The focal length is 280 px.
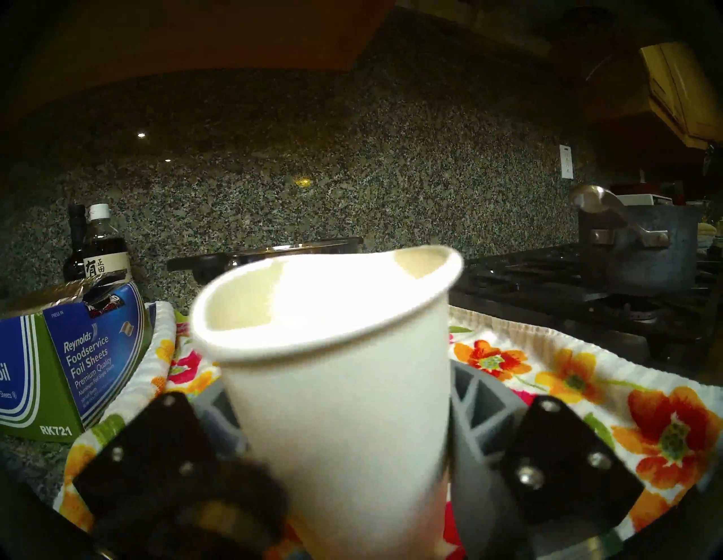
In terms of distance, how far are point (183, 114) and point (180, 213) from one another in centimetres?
18.2

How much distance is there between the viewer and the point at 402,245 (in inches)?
24.80

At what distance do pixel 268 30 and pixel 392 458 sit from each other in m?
0.57

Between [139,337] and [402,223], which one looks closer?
[139,337]

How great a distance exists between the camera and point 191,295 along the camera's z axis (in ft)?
1.58

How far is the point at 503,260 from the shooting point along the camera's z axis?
0.56 m

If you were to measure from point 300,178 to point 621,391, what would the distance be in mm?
550

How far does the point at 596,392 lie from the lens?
146mm

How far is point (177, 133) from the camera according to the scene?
43.6 cm

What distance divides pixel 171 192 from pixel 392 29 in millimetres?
599

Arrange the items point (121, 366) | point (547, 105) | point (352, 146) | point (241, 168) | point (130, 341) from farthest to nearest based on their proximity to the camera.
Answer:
point (547, 105)
point (352, 146)
point (241, 168)
point (130, 341)
point (121, 366)

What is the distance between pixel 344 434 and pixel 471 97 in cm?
83.0

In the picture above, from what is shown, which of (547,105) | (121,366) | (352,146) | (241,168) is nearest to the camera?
(121,366)

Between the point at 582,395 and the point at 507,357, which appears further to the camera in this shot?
the point at 507,357

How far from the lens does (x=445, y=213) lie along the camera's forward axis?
664 millimetres

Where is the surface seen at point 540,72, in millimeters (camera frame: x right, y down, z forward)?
(583, -679, 734)

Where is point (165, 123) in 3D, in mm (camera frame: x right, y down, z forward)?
(-351, -283, 425)

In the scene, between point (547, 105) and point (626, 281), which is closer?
point (626, 281)

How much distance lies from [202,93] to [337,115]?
0.863ft

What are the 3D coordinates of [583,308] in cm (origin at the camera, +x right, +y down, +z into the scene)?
(23.4, 2.9, 26.1)

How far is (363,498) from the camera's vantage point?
6.5 cm

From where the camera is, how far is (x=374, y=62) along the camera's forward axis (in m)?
0.55

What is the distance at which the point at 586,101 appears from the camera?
2.612 feet
